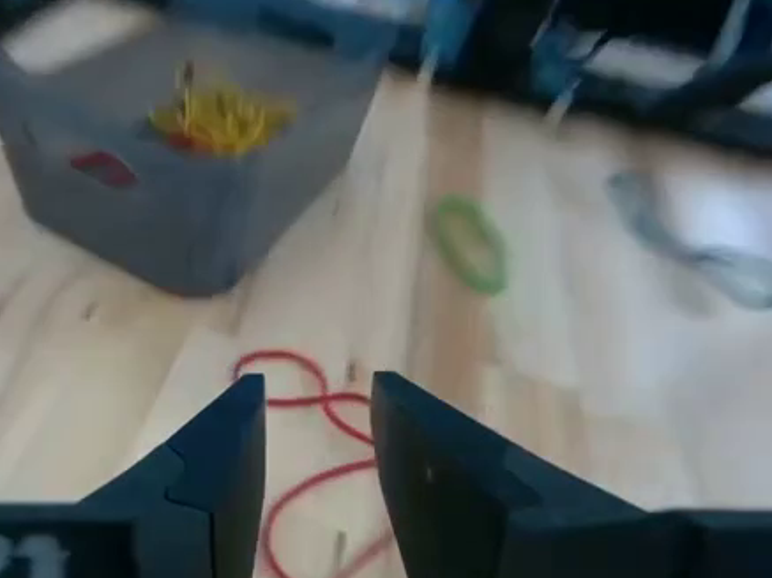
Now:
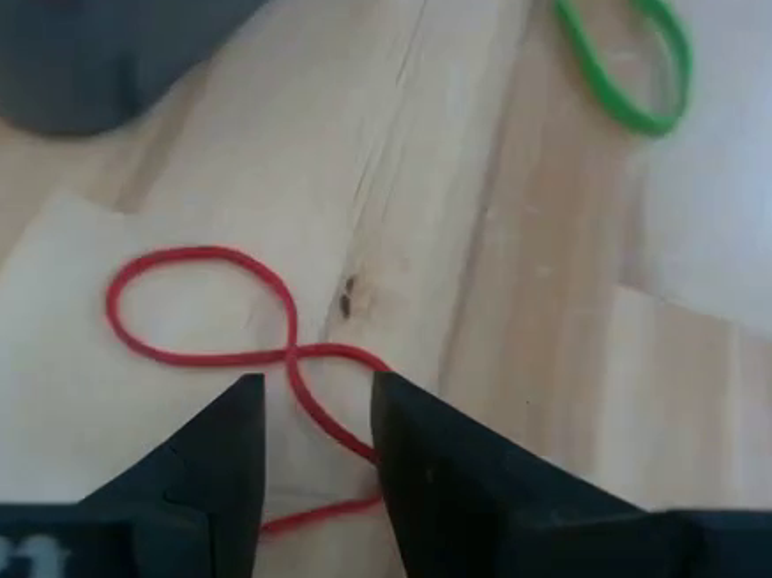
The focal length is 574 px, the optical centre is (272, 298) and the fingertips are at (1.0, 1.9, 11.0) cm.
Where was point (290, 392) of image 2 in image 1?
[326, 421]
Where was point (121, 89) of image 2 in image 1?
[228, 265]
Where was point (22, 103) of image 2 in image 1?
[175, 280]
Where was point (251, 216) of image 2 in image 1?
[296, 335]
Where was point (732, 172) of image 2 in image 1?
[535, 310]
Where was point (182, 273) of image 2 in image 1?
[264, 365]
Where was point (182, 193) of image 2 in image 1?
[259, 325]
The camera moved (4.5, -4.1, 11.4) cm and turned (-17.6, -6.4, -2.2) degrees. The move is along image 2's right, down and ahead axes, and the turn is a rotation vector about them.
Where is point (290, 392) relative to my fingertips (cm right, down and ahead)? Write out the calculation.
Match in image 1: (326, 421)
Lens distortion: small
Corrected for the turn = (326, 421) rotated by (17.6, 6.4, 2.2) degrees = (389, 246)
Shift in y = 246 - 392 = -146 px
Pixels from centre = 246 - 298 = -52 px
Depth = (focal length * move down - pixels from centre * move ahead) / shift = (574 * (-4.1) - (-52) * 11.4) / (-146) = (-2353.4 - (-592.8)) / (-146) = -1760.6 / (-146) = 12.1 cm
Right of the camera = (x - centre x) * depth / focal length = (290 - 272) * 12.1 / 574 = 0.4 cm
Down from the camera = (y - centre y) * depth / focal length = (392 - 298) * 12.1 / 574 = 2.0 cm
Offset = (right, down, depth) - fingertips = (0.4, 2.0, 12.1) - (1.0, 1.9, 11.0) = (-0.6, 0.1, 1.1) cm
Between the fingers? maybe
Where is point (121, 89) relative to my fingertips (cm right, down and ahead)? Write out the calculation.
Match in image 1: (228, 265)
Lens distortion: small
Corrected for the turn = (228, 265) rotated by (17.6, 6.4, 2.2) degrees = (297, 79)
Shift in x = 297 - 121 = 176 px
Pixels from centre = 297 - 272 = 25 px
Depth = (focal length * move right - pixels from centre * move ahead) / shift = (574 * 4.5 - 25 * 11.4) / 176 = (2583 - 285) / 176 = 2298 / 176 = 13.1 cm
Right of the camera = (x - centre x) * depth / focal length = (121 - 272) * 13.1 / 574 = -3.4 cm
Down from the camera = (y - centre y) * depth / focal length = (89 - 298) * 13.1 / 574 = -4.8 cm
Offset = (right, down, depth) - fingertips = (-3.4, -4.8, 13.1) - (1.0, 1.9, 11.0) = (-4.4, -6.7, 2.1) cm
Between the fingers? no
